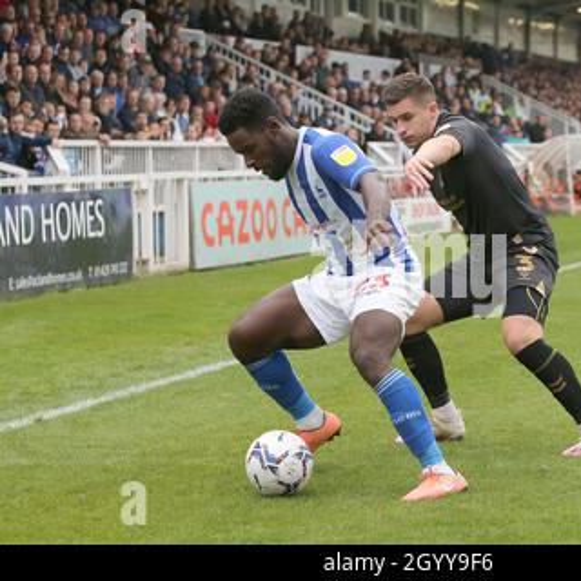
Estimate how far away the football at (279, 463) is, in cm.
1125.8
